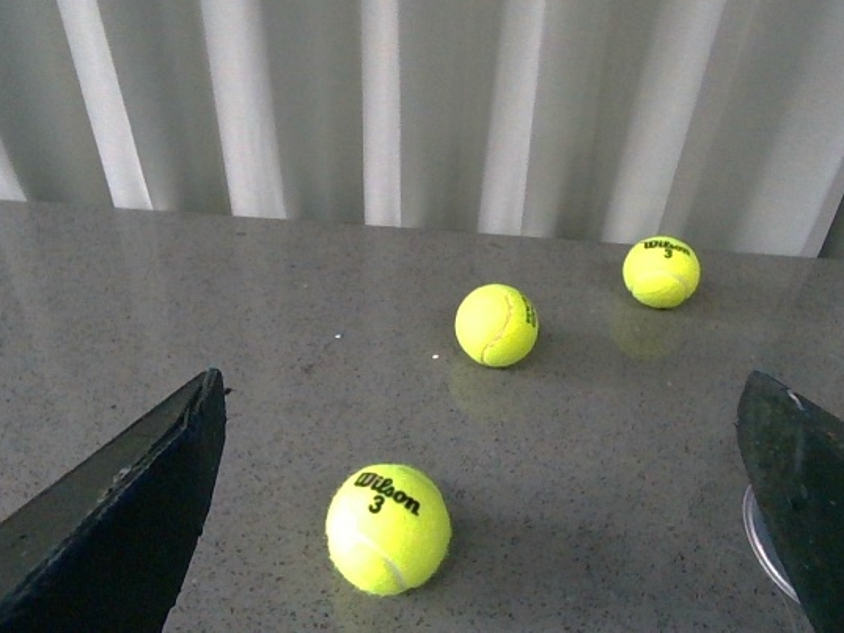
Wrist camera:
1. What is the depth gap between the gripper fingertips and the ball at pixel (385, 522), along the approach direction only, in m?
approximately 0.137 m
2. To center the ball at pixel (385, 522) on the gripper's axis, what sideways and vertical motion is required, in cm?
left: 2.6 cm / down: 20.8 cm
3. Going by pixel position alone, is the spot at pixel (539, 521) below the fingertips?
yes
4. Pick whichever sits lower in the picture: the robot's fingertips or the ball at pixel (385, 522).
the ball at pixel (385, 522)
